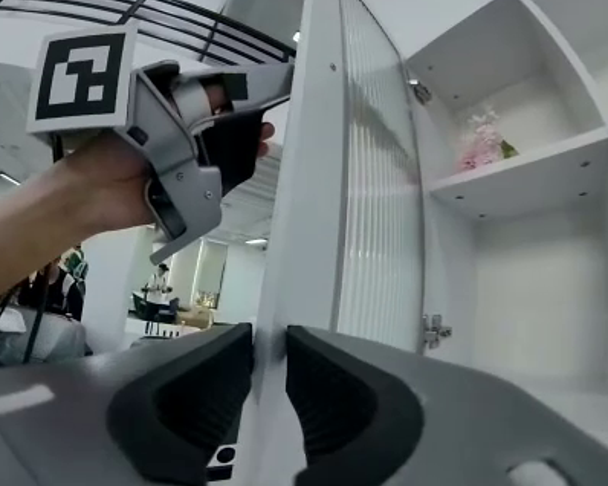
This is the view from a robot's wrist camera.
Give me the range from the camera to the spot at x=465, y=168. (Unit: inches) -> 12.7 in
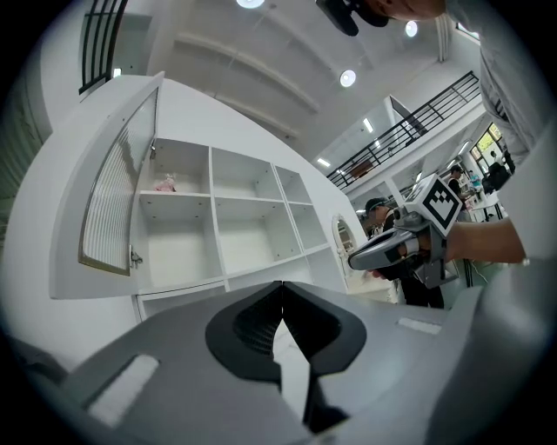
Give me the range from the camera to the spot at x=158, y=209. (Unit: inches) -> 16.6 in
